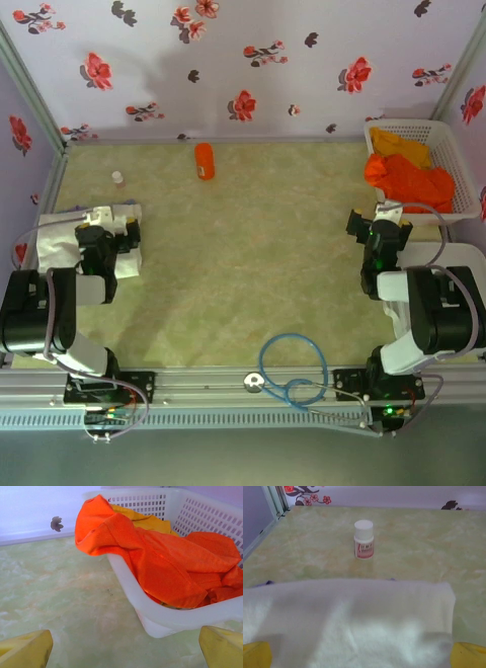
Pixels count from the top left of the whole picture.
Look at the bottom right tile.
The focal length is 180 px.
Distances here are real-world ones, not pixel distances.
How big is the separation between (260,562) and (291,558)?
47 mm

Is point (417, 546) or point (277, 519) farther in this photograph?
point (277, 519)

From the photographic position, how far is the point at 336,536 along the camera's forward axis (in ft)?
1.033

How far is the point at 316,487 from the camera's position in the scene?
0.420 m

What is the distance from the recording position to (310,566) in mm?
260

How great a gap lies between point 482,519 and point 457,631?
26.4cm

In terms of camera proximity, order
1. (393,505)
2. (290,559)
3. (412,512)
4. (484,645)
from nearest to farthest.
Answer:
1. (484,645)
2. (290,559)
3. (412,512)
4. (393,505)

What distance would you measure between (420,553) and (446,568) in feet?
0.143

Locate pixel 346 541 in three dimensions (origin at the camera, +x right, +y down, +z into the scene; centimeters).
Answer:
(-3.1, -6.0, 30.5)

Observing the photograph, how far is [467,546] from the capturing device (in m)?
0.287

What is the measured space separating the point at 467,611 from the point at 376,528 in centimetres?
20.4

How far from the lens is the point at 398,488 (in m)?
0.400

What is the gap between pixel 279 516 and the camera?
432 millimetres

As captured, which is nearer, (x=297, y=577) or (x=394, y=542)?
(x=297, y=577)

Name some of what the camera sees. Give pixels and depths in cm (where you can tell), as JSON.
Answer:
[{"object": "red label", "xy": [363, 540], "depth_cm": 24.4}, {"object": "pale green marbled desk", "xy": [431, 542], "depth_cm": 29.6}, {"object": "flat white cloth t-shirt", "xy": [349, 629]}]

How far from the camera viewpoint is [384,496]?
0.415m

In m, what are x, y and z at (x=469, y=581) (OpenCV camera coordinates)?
(0.134, 0.006, 0.234)

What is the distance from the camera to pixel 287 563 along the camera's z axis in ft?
0.874
